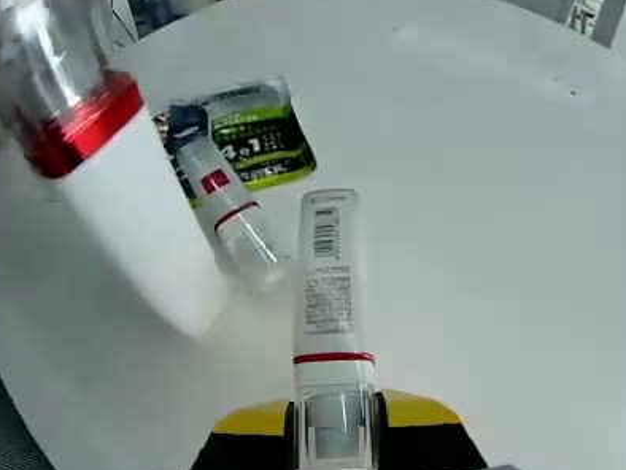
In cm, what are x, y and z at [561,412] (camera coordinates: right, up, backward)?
(13.0, -9.3, -12.1)

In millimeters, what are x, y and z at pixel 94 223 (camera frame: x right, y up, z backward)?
(-66, 4, -85)

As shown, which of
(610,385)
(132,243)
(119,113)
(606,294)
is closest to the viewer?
(119,113)

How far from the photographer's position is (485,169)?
8.89 inches

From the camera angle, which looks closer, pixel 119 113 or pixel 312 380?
pixel 119 113

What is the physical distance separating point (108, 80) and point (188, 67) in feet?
1.157

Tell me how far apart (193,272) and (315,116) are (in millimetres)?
187

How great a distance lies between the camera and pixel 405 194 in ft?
0.700

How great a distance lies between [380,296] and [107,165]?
0.141 m

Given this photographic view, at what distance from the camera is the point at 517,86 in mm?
311

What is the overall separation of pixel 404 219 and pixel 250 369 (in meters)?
0.125

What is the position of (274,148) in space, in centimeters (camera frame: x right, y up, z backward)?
(-3.0, 6.5, -24.3)

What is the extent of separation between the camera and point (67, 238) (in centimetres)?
21.2

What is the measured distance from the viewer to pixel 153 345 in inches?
6.35

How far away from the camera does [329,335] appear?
111 mm

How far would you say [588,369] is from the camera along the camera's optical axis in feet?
0.431

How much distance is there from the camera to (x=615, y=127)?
0.275m

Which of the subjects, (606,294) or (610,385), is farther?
(606,294)

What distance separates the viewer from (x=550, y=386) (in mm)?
131

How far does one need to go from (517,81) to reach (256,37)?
0.348 meters

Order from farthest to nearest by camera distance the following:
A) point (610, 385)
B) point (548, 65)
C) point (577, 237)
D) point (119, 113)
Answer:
point (548, 65), point (577, 237), point (610, 385), point (119, 113)

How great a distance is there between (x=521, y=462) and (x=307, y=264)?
144 mm

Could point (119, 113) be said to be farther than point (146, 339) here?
No
